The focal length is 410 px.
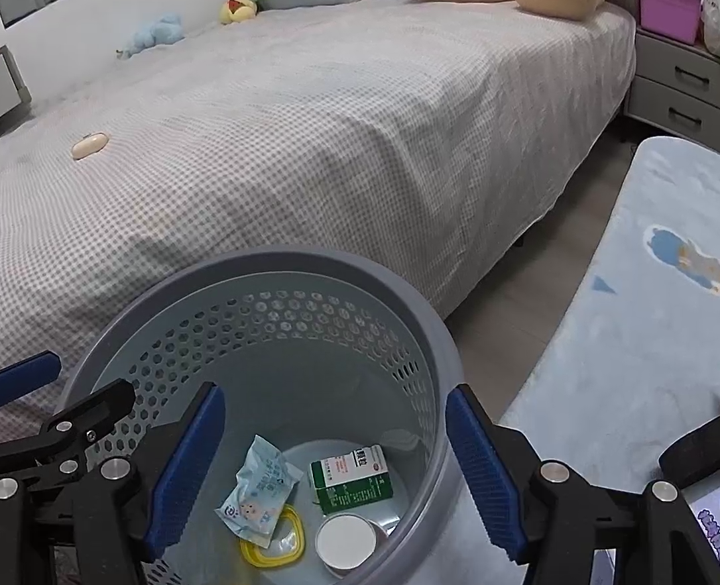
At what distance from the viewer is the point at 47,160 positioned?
0.438 metres

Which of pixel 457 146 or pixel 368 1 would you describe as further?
pixel 368 1

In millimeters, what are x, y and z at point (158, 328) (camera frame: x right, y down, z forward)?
(-159, 29, 293)

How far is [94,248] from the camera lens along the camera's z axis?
0.861 ft

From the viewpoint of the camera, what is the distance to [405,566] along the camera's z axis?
0.458 feet

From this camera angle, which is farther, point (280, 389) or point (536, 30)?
point (536, 30)

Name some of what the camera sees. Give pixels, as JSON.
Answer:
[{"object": "tabletop", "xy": [687, 267]}]

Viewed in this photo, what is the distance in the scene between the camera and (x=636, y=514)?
0.065 m

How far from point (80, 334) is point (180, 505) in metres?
0.252

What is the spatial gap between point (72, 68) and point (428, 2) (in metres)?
1.293

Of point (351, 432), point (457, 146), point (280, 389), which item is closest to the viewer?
point (280, 389)

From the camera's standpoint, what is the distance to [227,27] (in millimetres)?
1150

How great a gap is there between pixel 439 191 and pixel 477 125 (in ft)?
0.361

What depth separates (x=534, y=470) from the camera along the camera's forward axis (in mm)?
78

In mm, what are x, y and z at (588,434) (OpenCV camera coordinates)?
(121, 74, 180)

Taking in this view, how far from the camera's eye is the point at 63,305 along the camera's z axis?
0.797 feet

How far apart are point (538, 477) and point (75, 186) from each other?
44.4 centimetres

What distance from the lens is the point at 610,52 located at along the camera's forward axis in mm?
771
